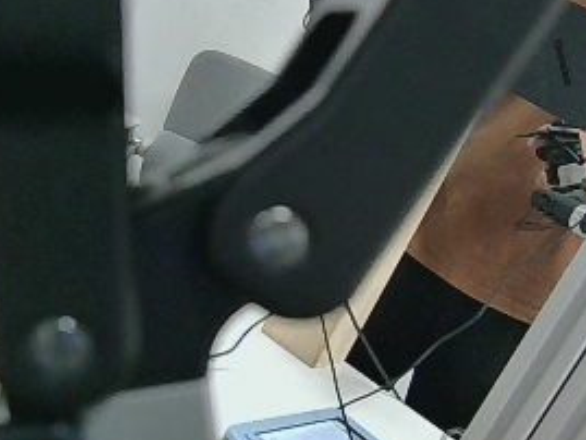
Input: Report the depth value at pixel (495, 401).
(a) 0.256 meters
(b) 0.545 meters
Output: (b)
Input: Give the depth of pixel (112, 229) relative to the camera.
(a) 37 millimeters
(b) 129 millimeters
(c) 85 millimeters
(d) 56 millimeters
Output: (c)
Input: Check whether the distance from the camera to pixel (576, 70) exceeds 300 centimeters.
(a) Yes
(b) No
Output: (b)
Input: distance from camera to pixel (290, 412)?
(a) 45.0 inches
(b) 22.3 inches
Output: (a)
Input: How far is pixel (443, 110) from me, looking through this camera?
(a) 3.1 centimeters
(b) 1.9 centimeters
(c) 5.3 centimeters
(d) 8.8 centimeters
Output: (d)
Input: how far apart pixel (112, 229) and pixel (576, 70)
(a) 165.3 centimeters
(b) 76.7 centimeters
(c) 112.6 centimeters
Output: (c)
